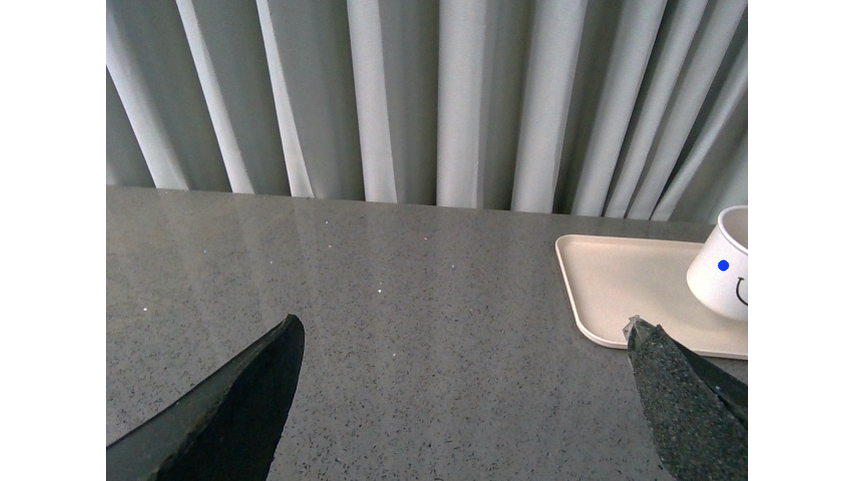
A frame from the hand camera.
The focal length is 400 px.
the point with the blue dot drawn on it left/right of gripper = right
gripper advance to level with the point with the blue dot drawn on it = 24.4 cm
